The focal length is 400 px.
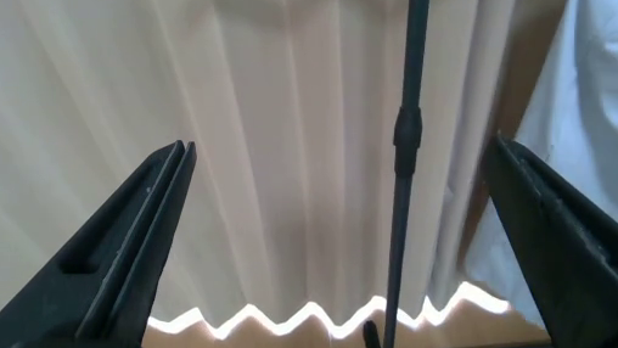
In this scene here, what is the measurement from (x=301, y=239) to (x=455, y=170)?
41.4cm

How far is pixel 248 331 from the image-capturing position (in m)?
1.211

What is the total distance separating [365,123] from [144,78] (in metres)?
0.411

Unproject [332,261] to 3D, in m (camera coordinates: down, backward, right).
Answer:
(0.230, -1.052, 0.063)

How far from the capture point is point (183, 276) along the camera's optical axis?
1.064 meters

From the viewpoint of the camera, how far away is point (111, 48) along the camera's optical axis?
2.056 ft

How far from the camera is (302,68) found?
27.79 inches

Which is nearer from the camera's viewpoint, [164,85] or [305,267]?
[164,85]

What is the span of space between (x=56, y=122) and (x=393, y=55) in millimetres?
621

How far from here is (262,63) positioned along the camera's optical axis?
0.676m

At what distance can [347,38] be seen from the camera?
0.634 meters

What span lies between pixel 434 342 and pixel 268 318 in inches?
19.55

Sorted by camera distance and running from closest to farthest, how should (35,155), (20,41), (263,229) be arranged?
(20,41)
(35,155)
(263,229)

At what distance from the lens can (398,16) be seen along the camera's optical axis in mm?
661

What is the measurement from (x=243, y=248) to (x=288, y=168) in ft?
0.965

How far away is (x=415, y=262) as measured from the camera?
3.335ft

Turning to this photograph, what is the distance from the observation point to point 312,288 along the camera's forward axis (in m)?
1.191

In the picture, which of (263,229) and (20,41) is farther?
(263,229)

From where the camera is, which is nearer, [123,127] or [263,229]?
[123,127]

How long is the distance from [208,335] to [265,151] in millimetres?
718

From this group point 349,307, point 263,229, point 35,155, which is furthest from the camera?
point 349,307

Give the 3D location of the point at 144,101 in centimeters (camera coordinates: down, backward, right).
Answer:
(-13.0, -70.4, -29.5)

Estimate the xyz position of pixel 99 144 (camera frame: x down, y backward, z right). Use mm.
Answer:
(-57, -748, -400)
